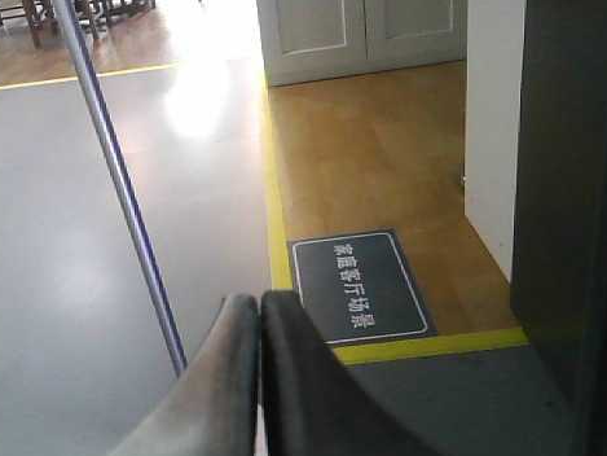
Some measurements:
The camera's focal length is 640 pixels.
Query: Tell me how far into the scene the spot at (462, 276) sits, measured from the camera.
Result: 162.2 centimetres.
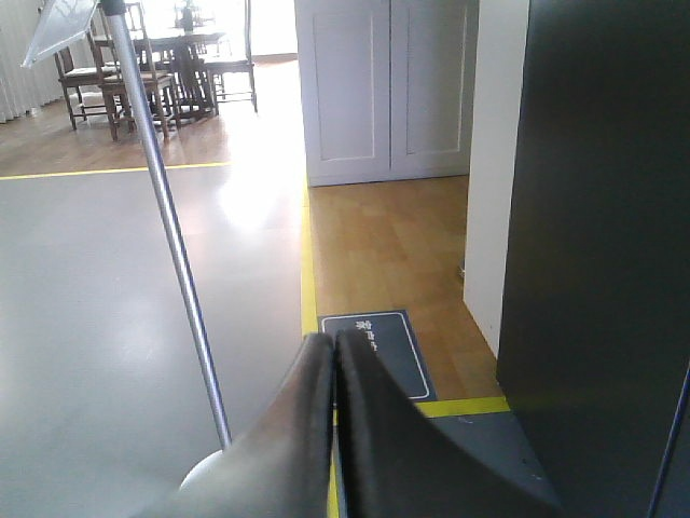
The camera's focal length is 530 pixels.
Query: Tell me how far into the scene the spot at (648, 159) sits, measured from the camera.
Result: 73.5 centimetres.
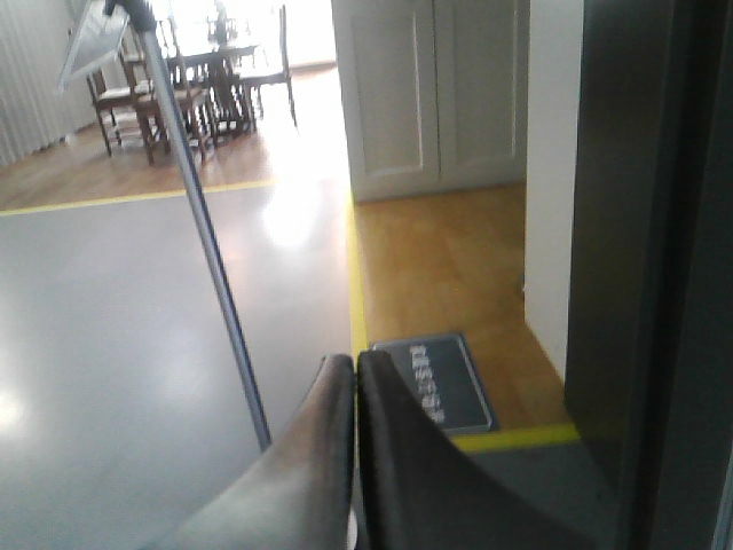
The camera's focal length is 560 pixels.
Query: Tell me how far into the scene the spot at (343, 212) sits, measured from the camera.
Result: 285.9 centimetres.
